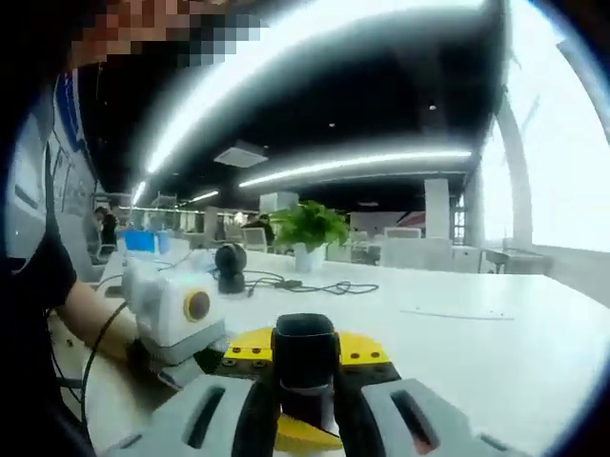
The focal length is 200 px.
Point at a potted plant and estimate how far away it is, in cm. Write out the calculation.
Location: (310, 226)
Opposite edges: (282, 245), (345, 223)
Size in pixels = √((345 - 282)² + (245 - 223)²) = 67 px
True size ≈ 29.6 cm
Depth = focal length × true size / size in pixels = 200 × 29.6 / 67 = 88.4 cm
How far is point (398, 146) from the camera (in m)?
3.34
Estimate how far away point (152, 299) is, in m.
0.11
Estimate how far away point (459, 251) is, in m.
2.12
